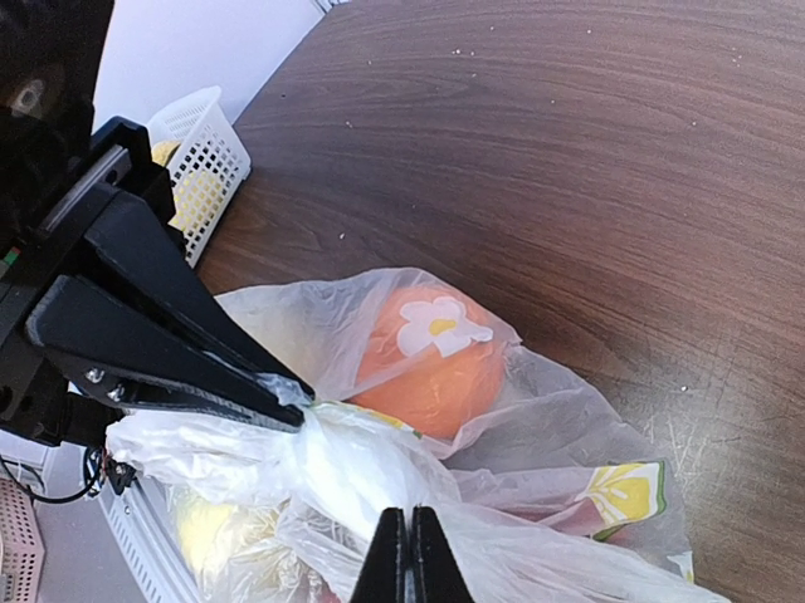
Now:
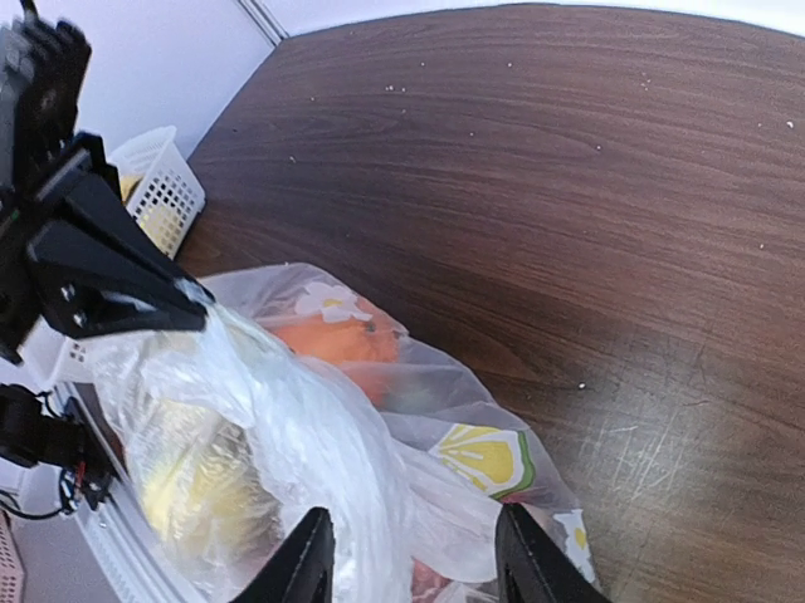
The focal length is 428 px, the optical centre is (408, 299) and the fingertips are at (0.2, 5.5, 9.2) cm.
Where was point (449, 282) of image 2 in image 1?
[534, 262]
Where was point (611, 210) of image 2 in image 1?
[712, 192]
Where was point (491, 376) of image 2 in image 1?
[582, 372]
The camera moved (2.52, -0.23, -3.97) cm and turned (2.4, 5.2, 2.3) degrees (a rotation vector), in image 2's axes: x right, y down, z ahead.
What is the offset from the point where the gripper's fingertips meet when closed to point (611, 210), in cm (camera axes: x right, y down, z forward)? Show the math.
In image 1: (712, 192)
Lens distortion: too large to triangulate
Estimated depth ≈ 28.0 cm
Right of the camera ≈ 14.7 cm
Down from the camera ≈ -6.4 cm
From the fingertips = (right, down, depth) - fingertips = (14.7, -6.4, 28.0) - (0.2, 5.5, 9.2) = (14.5, -11.9, 18.8) cm
If I closed now, would that point be between the fingertips? no
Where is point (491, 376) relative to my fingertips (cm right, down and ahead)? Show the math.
In image 1: (582, 372)
Lens distortion: too large to triangulate
Estimated depth ≈ 26.9 cm
Right of the camera ≈ 5.3 cm
Down from the camera ≈ 5.0 cm
From the fingertips = (right, down, depth) - fingertips = (5.3, 5.0, 26.9) - (0.2, 5.5, 9.2) = (5.1, -0.5, 17.7) cm
If I closed now, would that point be between the fingertips? no
